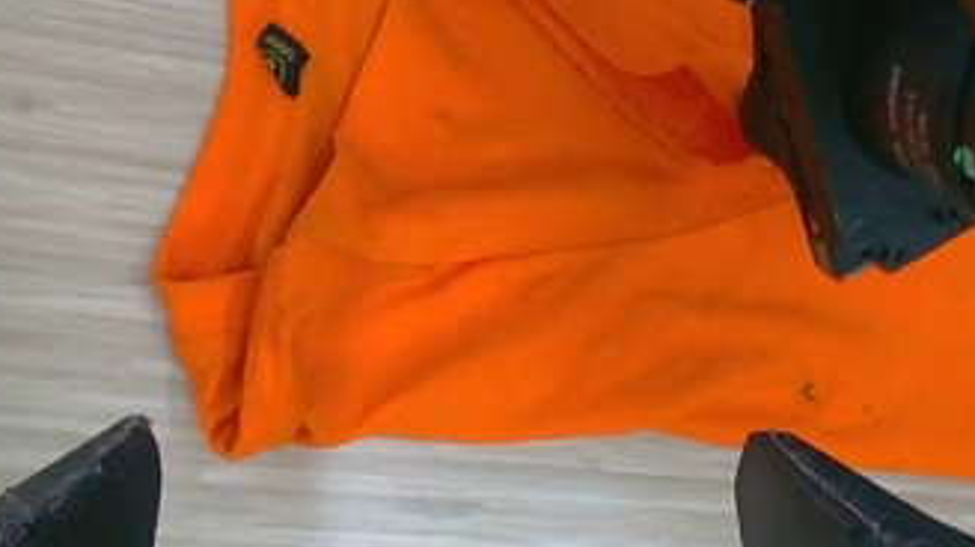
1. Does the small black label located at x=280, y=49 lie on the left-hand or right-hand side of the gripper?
Left.
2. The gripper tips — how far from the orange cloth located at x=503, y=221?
approx 21.9 centimetres
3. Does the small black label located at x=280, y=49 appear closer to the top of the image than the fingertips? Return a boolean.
True.
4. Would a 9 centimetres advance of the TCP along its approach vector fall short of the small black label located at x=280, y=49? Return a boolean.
True
